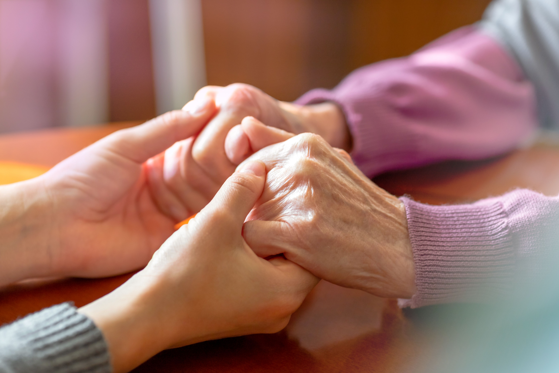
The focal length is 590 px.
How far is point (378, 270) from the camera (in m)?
0.262
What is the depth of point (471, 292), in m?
0.265
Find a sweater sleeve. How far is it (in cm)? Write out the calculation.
Pixel: (436, 105)
Opposite edges: (297, 102), (531, 88)
Size in pixels = √((531 - 297)² + (102 - 88)²) = 234 px
Physical size ≈ 16.5 cm
Depth = focal length · physical size / size in pixels = 590 · 16.5 / 234 = 41.6 cm
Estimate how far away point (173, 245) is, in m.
0.234
